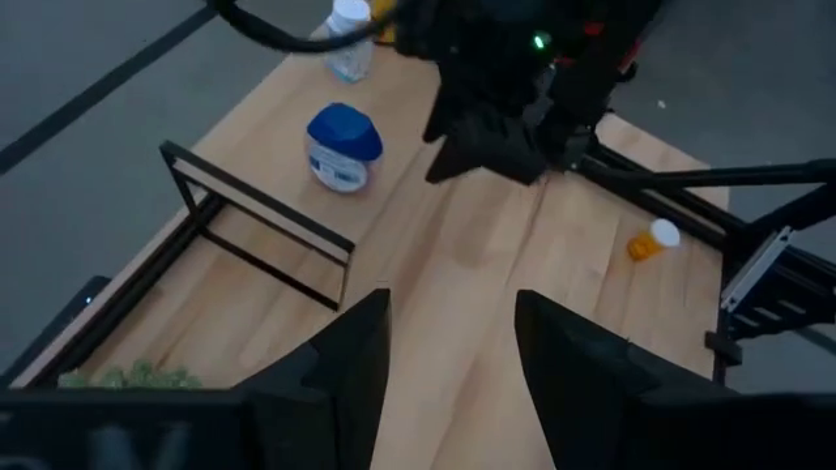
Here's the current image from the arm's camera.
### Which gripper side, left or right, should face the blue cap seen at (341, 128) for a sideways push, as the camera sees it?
left

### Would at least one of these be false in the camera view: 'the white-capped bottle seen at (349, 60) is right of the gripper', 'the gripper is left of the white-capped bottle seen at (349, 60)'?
yes

